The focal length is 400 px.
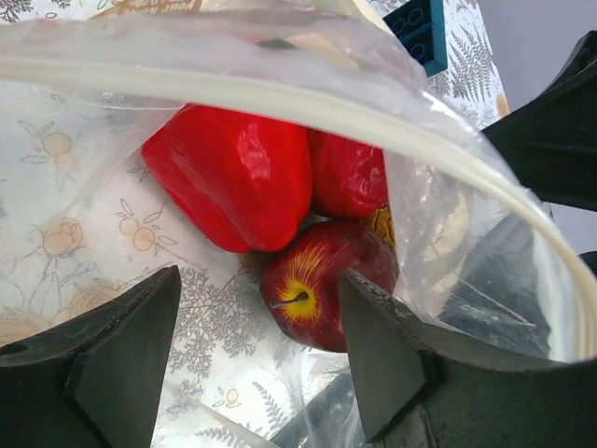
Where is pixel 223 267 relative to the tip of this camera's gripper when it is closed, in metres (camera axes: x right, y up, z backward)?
(-0.029, -0.005, -0.084)

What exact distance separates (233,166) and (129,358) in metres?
0.10

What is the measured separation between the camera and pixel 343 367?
0.946 ft

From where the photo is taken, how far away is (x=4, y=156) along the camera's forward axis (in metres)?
0.16

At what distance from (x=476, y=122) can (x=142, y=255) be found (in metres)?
0.44

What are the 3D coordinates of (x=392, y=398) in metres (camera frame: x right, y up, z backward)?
(0.020, -0.038, -0.088)

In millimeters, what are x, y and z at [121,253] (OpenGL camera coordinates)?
(-89, -15, -193)

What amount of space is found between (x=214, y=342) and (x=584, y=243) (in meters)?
0.62

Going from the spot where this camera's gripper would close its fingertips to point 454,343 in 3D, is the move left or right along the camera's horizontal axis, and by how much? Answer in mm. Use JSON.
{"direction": "right", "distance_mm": 46}

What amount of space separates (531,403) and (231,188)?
0.15 metres

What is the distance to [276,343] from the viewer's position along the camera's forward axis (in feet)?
0.82

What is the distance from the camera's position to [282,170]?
0.19 metres

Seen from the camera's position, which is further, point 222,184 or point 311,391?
point 311,391

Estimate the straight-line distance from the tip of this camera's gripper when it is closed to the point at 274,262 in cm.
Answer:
7.3

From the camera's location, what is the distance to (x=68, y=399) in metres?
0.06

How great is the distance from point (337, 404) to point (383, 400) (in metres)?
0.20

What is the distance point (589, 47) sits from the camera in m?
0.25

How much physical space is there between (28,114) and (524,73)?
2.060ft

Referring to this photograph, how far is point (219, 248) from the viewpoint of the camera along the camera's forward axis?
0.23 m

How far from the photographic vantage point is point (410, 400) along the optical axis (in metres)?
0.08

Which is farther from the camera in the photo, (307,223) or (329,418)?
(329,418)

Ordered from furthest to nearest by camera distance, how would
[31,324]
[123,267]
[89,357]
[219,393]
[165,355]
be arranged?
1. [219,393]
2. [123,267]
3. [31,324]
4. [165,355]
5. [89,357]

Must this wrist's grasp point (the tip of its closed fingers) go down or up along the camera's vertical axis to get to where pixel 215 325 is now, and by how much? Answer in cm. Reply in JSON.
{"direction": "down", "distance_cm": 3.7}

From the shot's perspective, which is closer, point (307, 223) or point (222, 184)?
point (222, 184)

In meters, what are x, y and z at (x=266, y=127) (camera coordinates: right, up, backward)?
(-0.015, 0.043, -0.177)

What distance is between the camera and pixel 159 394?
11.5cm

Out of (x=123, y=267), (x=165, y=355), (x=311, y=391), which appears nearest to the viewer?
(x=165, y=355)
